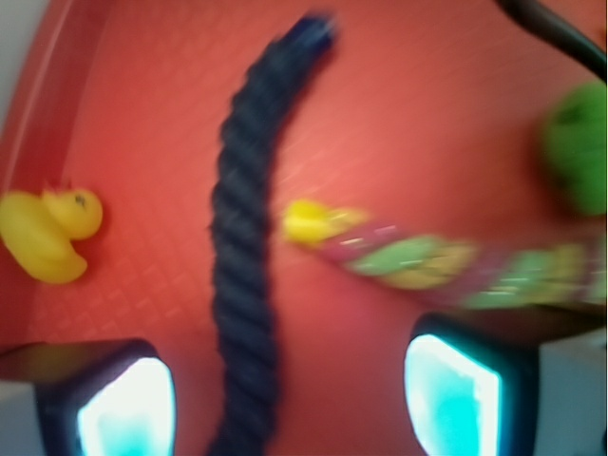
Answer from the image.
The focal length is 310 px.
In this picture, how far from the camera is the spot at (235, 424)? In centimetres, please.
roughly 9.3 centimetres

Give me the depth of the green toy. In centimetres, please.
roughly 7.4 centimetres

i need the depth for the spot at (346, 244)
In centimetres, please.
roughly 8.7 centimetres

Locate the duck with one point.
(47, 234)

